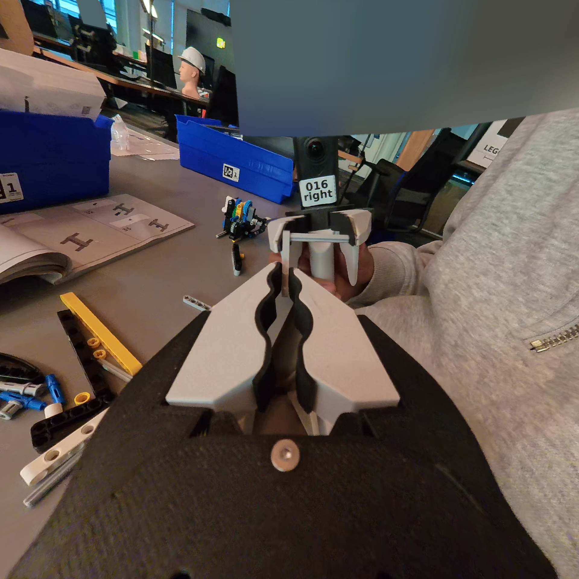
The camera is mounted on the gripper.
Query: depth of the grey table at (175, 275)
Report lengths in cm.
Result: about 27.4 centimetres
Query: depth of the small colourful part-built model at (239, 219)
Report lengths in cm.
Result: about 38.8 centimetres
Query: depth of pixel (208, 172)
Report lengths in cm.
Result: about 58.4 centimetres
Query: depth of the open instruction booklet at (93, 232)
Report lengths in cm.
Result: about 28.4 centimetres
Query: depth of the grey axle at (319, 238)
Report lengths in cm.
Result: about 14.4 centimetres
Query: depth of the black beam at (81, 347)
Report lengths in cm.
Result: about 17.6 centimetres
